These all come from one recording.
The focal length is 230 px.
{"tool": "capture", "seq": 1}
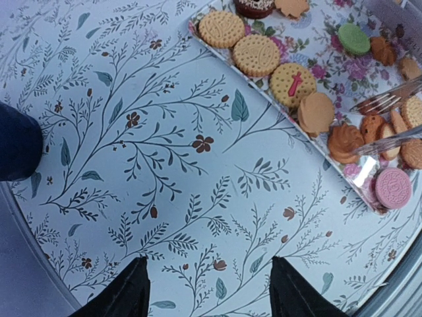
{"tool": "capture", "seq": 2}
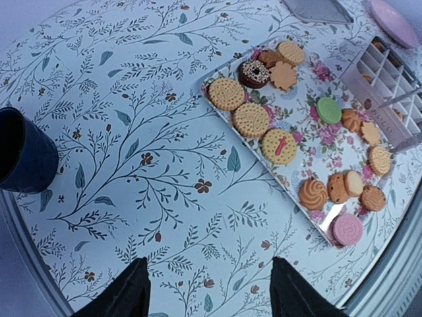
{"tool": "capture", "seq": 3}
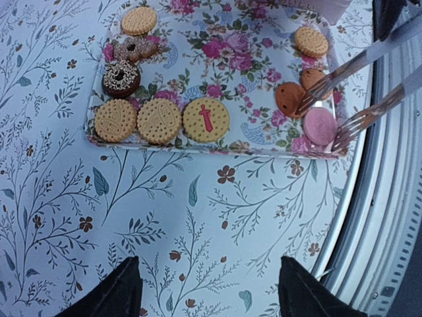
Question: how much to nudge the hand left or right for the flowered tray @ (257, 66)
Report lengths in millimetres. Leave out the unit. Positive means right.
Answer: 55

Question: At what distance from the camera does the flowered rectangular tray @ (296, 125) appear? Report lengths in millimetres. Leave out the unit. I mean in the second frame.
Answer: 297

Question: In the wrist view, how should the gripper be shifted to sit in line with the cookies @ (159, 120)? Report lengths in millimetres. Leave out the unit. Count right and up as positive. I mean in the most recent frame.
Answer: [-52, 23]

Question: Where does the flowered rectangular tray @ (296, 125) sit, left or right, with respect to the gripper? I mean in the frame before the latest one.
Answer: right

